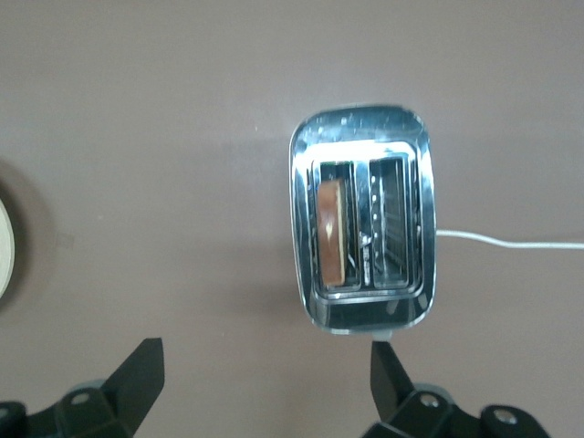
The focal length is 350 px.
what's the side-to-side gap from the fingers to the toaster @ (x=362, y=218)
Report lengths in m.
0.087 m to the right or so.
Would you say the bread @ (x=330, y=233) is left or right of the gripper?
Right for the bread @ (x=330, y=233).
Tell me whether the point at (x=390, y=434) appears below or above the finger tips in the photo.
The point at (x=390, y=434) appears below the finger tips in the photo.
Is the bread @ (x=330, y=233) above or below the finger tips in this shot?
The bread @ (x=330, y=233) appears above the finger tips in the shot.
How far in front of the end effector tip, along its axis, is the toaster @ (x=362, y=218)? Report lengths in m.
Around 0.224 m forward.
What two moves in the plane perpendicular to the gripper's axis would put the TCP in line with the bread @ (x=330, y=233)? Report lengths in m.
It's 0.047 m to the right and 0.028 m up in the gripper's frame.
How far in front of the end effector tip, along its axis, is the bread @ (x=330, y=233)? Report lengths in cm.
Around 17.3 cm to go.
